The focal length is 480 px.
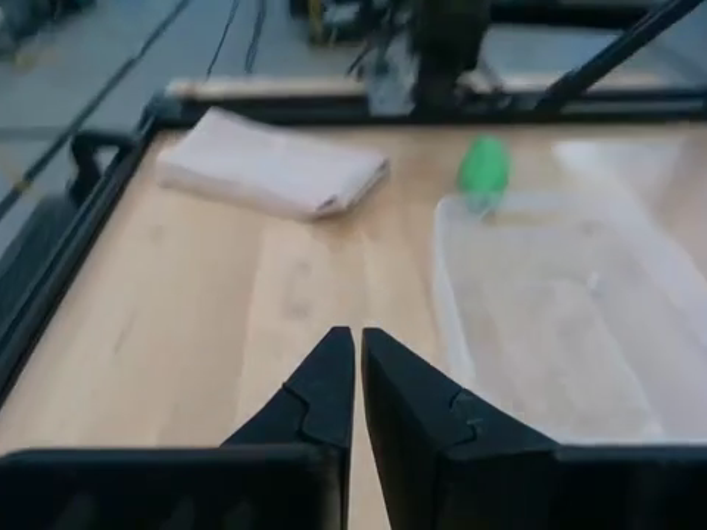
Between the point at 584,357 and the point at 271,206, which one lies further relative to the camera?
the point at 271,206

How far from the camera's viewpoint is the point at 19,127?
2522mm

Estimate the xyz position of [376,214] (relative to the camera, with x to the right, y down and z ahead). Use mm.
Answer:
(21, -51, 480)

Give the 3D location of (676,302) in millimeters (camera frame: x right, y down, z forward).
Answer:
(255, 30, 396)

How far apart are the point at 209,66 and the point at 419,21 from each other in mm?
3075

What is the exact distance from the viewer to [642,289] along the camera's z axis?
40.7 centimetres

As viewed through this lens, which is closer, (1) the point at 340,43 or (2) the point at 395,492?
(2) the point at 395,492

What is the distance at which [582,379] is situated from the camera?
13.31 inches

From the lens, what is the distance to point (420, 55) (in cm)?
58.4

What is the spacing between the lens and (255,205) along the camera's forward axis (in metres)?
0.486

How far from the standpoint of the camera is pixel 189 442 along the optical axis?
0.291 metres

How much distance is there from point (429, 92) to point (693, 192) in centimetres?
30.8

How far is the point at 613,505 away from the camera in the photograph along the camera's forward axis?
38mm

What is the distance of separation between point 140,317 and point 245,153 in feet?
0.793

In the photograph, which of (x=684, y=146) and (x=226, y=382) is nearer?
(x=226, y=382)

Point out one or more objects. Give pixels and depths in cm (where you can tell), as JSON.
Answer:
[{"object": "clear tupperware", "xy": [578, 295]}, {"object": "pinkish-tan flat packet", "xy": [274, 164], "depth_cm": 52.1}]

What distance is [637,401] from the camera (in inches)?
12.84

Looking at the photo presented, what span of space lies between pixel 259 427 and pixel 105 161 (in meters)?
0.567
